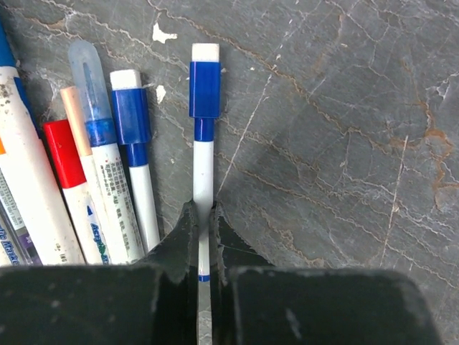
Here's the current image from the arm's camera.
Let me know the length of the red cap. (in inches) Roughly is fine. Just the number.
1
